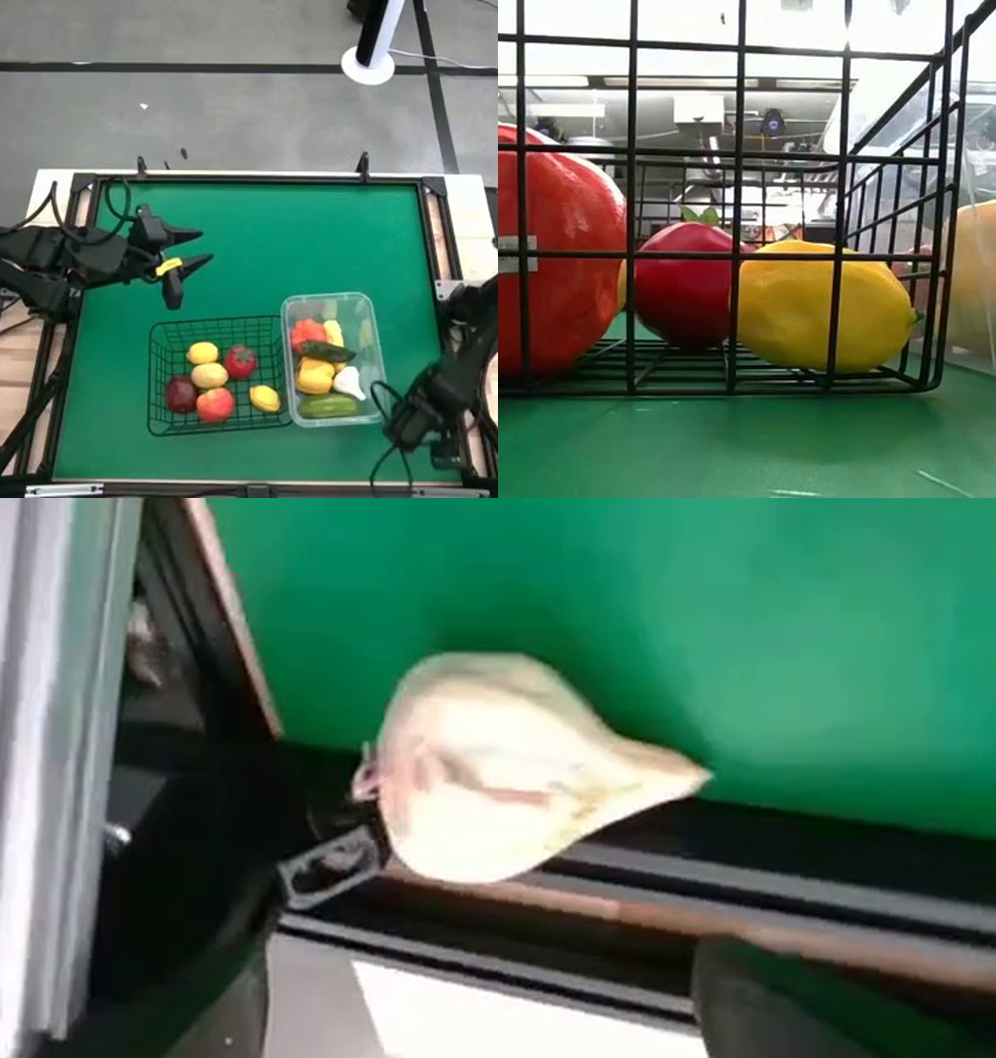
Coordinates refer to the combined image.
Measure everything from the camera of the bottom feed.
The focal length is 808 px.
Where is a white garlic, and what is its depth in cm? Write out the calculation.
Location: (516, 769)
Endpoints: (455, 883), (578, 693)
Size in pixels = √((578 − 455)² + (883 − 693)²) = 226 px
True size ≈ 4.3 cm
Distance from the camera = focal length × true size ÷ size in pixels = 808 × 4.3 ÷ 226 = 15.4 cm
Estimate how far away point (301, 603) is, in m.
0.18
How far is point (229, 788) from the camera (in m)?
0.21
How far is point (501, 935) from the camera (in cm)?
22.9
